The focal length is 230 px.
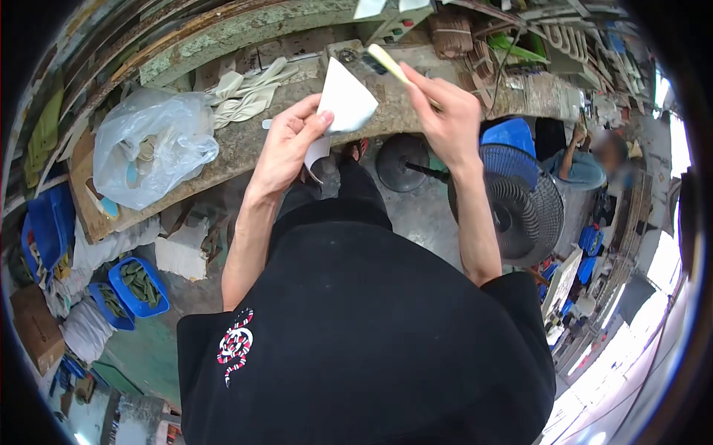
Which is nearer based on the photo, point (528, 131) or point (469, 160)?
point (469, 160)

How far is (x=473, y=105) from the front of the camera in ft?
0.712

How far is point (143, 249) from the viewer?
1.233 metres

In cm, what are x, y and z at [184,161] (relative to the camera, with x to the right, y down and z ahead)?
(-43.8, -16.8, 48.4)

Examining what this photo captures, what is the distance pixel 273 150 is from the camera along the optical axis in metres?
0.242

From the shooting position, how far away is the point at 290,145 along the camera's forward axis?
23.9cm

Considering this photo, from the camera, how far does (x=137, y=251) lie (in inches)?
47.21

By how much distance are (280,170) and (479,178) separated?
10.11 inches

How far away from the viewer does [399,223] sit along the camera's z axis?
5.341ft

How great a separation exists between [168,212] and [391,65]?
64.43 inches

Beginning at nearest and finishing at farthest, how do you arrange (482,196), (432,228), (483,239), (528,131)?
(482,196), (483,239), (528,131), (432,228)

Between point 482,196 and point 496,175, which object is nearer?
point 482,196

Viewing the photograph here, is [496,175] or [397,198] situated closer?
[496,175]

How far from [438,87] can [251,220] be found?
0.289m

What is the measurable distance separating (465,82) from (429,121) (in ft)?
2.245

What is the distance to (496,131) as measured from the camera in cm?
117.2

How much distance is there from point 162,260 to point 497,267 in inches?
53.76

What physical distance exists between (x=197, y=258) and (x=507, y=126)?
6.584ft

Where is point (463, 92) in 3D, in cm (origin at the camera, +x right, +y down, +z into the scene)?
(13.7, -15.7, 21.5)

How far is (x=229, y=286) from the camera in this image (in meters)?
0.341

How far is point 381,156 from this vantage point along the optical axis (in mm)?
1430

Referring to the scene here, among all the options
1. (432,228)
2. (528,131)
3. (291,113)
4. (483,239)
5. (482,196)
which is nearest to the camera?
(291,113)

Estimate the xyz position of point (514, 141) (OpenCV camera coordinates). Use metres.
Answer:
(1.116, -0.556, 1.163)
